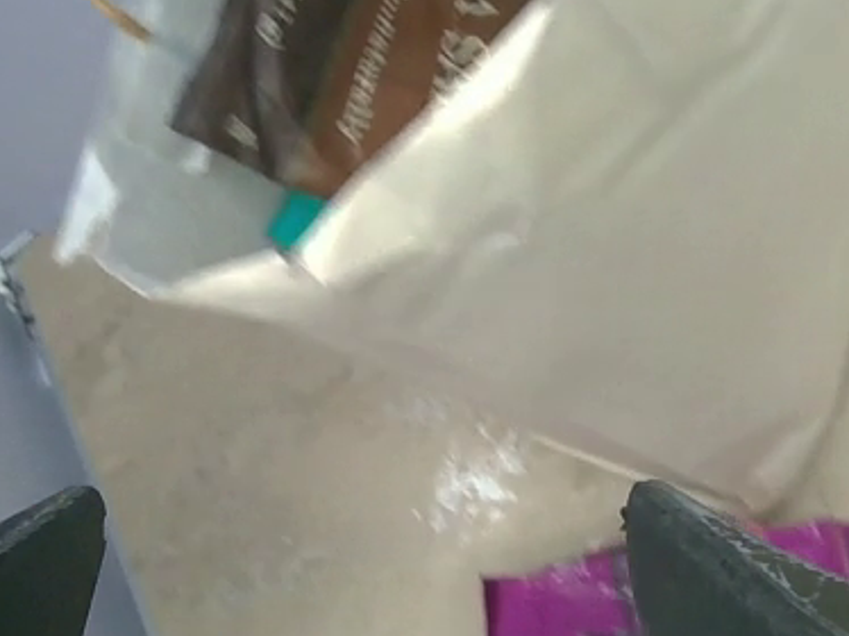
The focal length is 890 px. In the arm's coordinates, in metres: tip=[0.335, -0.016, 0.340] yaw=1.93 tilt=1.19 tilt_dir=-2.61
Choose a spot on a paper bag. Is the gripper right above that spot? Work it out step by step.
Paper bag: pixel (614, 244)
Spot straight below the gripper: (655, 597)
Gap right in the picture ≈ 0.031 m, after correcting for the viewing angle (in raw pixels, the point is left of the landing spot)
Gap up in the picture ≈ 0.082 m
Picture right, in the arm's axes = (cos(yaw), sin(yaw)) = (cos(1.93), sin(1.93)) = (-0.352, 0.936)
Picture up, in the arm's axes = (-sin(yaw), cos(yaw)) = (-0.936, -0.352)
Move = gap right · picture right + gap up · picture up = 0.031 · (-0.352, 0.936) + 0.082 · (-0.936, -0.352) = (-0.088, 0.000) m
Target = tip + move = (0.335, -0.016) + (-0.088, 0.000) = (0.247, -0.016) m
Length of the move = √((-0.088)² + 0.000²) = 0.088 m
Lined up (within 0.02 m)? 0.088 ≥ 0.02, so no
